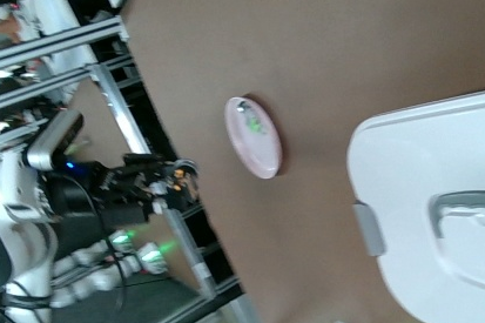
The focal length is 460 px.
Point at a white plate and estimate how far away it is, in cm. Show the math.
Position in the image: (250, 129)
Opposite edges: (235, 98), (273, 176)
Apparent size = sqrt((273 - 235)^2 + (176 - 98)^2) = 87 px
Real size ≈ 17.7 cm
Distance from the camera = focal length * real size / apparent size = 460 * 17.7 / 87 = 93.6 cm
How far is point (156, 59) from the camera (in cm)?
122.5
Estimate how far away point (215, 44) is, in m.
0.92
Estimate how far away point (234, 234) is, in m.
1.42
